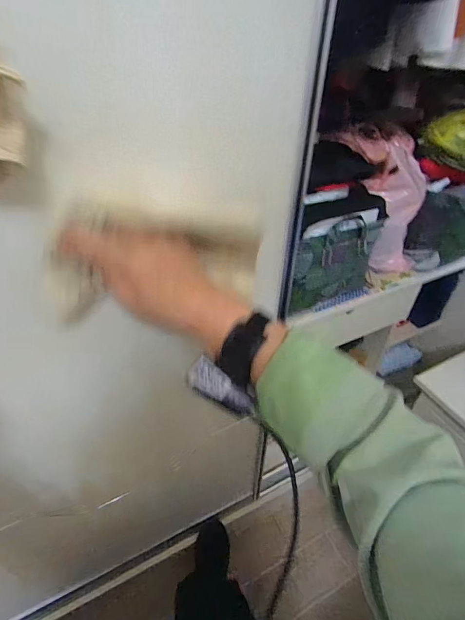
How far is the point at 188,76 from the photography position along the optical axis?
340 mm

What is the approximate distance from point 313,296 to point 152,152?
1.595ft

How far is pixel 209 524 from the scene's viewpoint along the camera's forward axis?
3.313 ft

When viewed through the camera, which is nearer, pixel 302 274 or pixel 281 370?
pixel 281 370

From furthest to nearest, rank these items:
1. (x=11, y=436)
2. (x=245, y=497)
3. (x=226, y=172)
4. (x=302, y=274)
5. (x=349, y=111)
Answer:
1. (x=245, y=497)
2. (x=349, y=111)
3. (x=302, y=274)
4. (x=11, y=436)
5. (x=226, y=172)

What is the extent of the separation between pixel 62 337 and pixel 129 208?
0.21 metres

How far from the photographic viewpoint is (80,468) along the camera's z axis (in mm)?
630

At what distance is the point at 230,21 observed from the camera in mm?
328

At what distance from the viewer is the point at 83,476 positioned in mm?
646

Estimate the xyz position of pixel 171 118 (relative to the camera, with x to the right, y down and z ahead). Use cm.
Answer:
(-5.9, -18.5, 35.0)

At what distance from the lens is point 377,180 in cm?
79.3

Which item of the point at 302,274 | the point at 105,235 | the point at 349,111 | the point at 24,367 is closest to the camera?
the point at 105,235

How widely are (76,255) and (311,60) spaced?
0.30m

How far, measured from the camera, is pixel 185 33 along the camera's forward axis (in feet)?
1.05

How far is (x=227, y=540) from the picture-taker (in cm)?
100.8

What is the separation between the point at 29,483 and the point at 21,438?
10.2 centimetres

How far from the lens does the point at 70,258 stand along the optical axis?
1.179ft

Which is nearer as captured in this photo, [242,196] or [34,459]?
[242,196]

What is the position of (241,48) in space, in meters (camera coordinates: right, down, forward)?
(0.008, -0.250, 0.344)

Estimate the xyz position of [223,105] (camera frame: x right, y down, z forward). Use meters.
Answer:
(-0.009, -0.209, 0.368)

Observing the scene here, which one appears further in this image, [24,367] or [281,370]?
[24,367]

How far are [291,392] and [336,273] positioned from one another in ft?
1.50

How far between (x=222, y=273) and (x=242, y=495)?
0.81 metres
